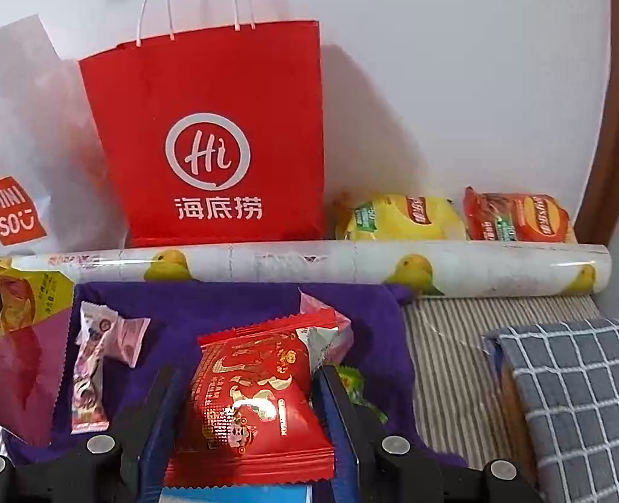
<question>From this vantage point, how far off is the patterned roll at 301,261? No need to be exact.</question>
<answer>36 cm.</answer>
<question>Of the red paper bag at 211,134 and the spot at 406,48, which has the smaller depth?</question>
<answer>The red paper bag at 211,134.</answer>
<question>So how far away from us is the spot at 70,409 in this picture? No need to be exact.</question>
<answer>26 cm.</answer>
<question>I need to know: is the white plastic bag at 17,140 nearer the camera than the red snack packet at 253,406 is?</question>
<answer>No.</answer>
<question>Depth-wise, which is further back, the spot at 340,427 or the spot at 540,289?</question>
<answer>The spot at 540,289.</answer>
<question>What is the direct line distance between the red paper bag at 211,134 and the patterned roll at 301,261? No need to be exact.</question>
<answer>15 cm.</answer>
